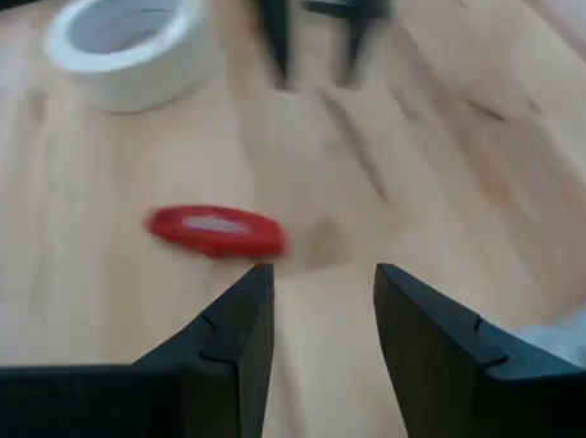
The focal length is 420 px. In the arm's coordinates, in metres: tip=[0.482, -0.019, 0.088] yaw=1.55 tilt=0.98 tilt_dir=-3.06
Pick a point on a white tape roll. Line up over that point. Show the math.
White tape roll: at (132, 23)
Spot straight below the gripper: (352, 373)
Gap right in the picture ≈ -0.146 m
Gap up in the picture ≈ 0.251 m
Picture right, in the arm's axes = (cos(yaw), sin(yaw)) = (cos(1.55), sin(1.55)) = (0.021, 1.000)
Picture up, in the arm's axes = (-sin(yaw), cos(yaw)) = (-1.000, 0.021)
Move = gap right × picture right + gap up × picture up = -0.146 × (0.021, 1.000) + 0.251 × (-1.000, 0.021) = (-0.254, -0.141) m
Goal = tip + move = (0.482, -0.019) + (-0.254, -0.141) = (0.228, -0.160) m
Distance to move = √((-0.254)² + (-0.141)²) = 0.291 m
Lined up before moving (within 0.02 m)? 0.291 ≥ 0.02, so no
